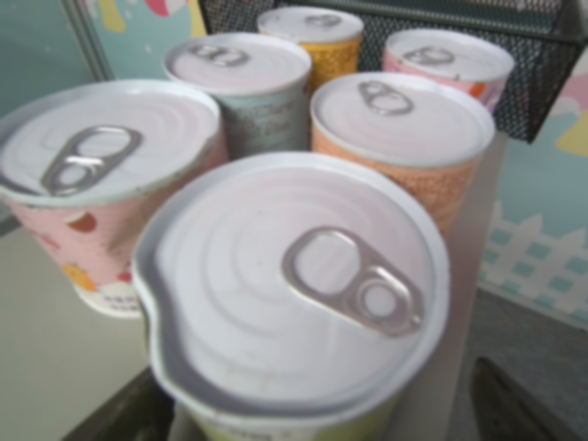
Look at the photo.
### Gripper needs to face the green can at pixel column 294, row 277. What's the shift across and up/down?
left 1 centimeter, up 4 centimeters

